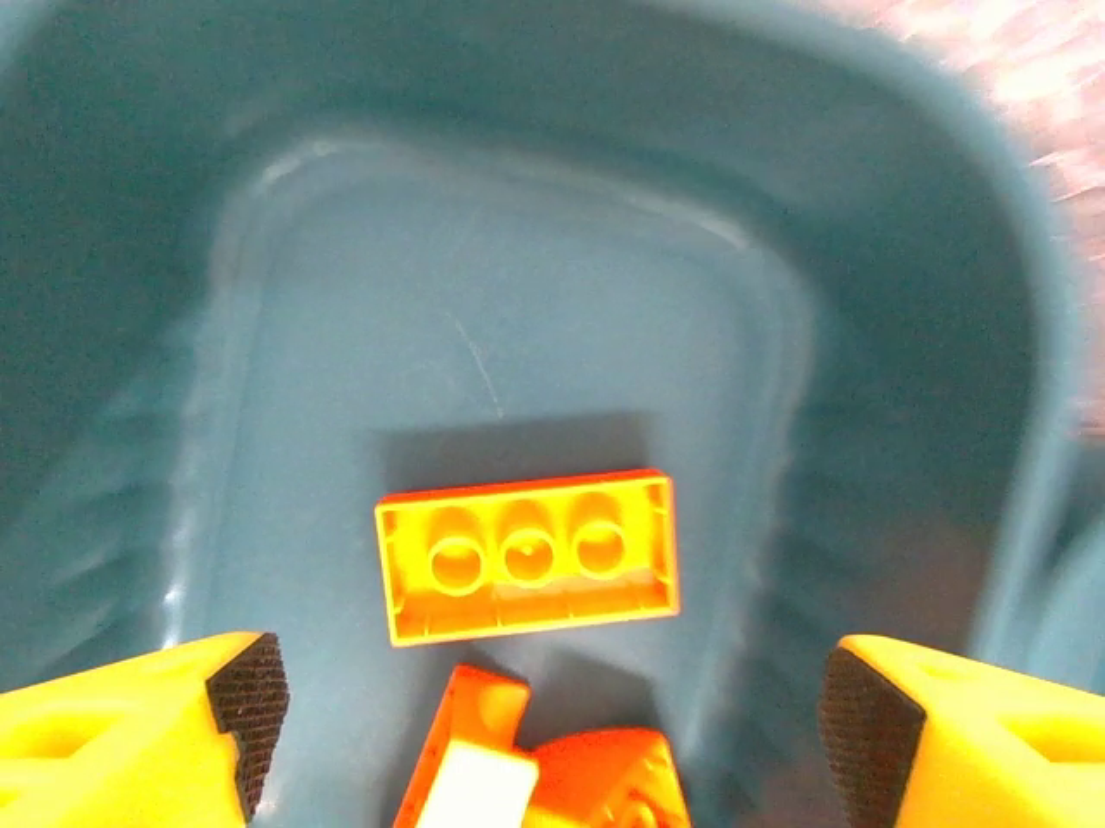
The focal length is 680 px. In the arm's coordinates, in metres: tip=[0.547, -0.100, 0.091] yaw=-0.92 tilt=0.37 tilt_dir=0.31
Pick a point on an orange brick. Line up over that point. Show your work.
Orange brick: pixel (527, 558)
Spot straight below the gripper: (522, 548)
Offset right in the picture ≈ 0.001 m
Offset up in the picture ≈ -0.003 m
Picture right, in the arm's axes = (cos(yaw), sin(yaw)) = (cos(-0.92), sin(-0.92)) = (0.606, -0.796)
Picture up, in the arm's axes = (-sin(yaw), cos(yaw)) = (0.796, 0.606)
Move = offset right × picture right + offset up × picture up = 0.001 × (0.606, -0.796) + (-0.003) × (0.796, 0.606) = (-0.002, -0.003) m
Target = tip + move = (0.547, -0.100) + (-0.002, -0.003) = (0.545, -0.103) m
Distance to move = √((-0.002)² + (-0.003)²) = 0.004 m
Lined up before the move (within 0.02 m)? 0.004 < 0.02, so yes
